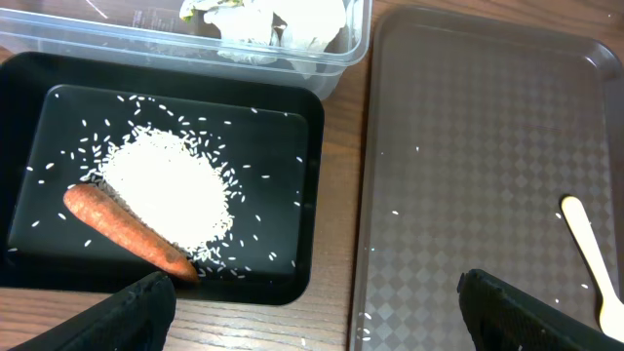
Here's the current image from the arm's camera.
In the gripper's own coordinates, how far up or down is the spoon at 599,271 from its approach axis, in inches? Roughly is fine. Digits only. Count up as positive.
-6

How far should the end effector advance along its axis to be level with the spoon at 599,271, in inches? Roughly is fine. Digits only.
7

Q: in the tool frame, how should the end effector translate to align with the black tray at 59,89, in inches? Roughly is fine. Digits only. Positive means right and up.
-9, 1

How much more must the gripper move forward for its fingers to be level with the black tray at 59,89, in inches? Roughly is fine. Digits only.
9

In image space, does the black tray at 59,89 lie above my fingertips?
yes

